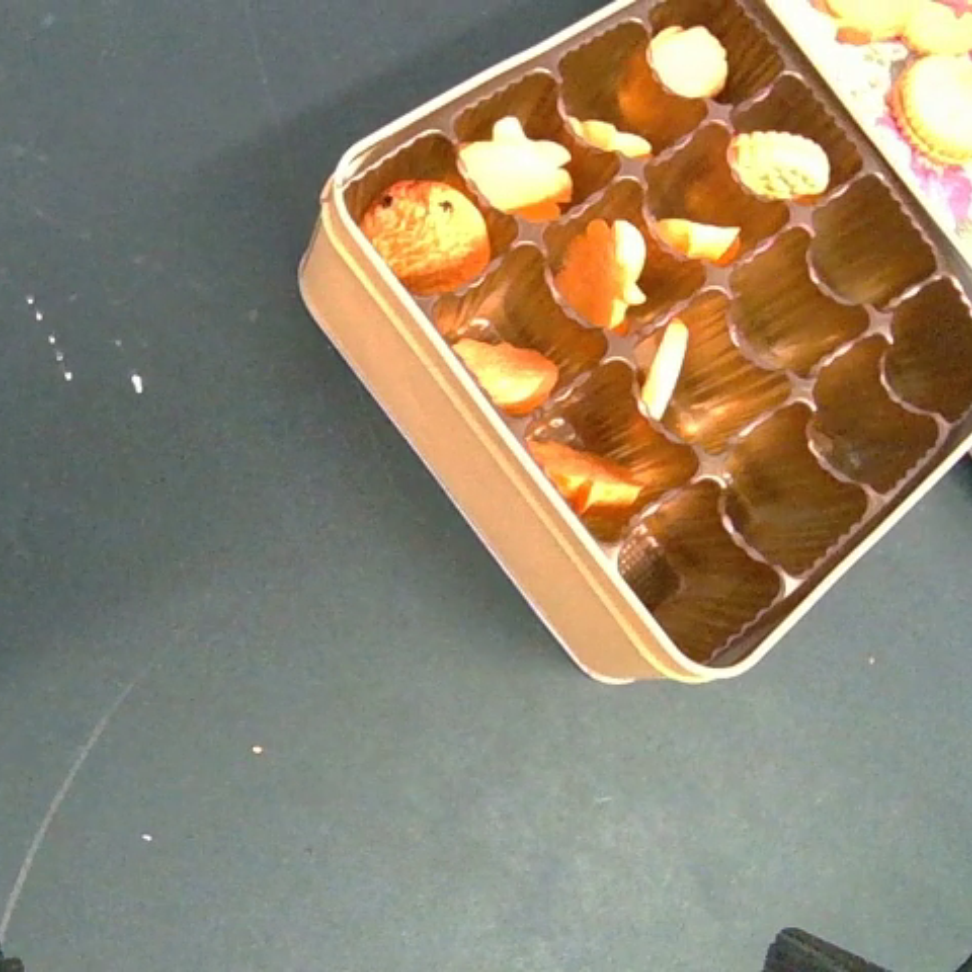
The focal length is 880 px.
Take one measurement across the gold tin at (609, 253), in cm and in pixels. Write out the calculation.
Actual size ≈ 17.9 cm
Edge pixels: (474, 77), (849, 566)
Apparent size = sqrt((849 - 474)^2 + (566 - 77)^2) = 616 px
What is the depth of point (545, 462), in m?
0.257
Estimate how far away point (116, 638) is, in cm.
25.4
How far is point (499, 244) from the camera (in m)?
0.271
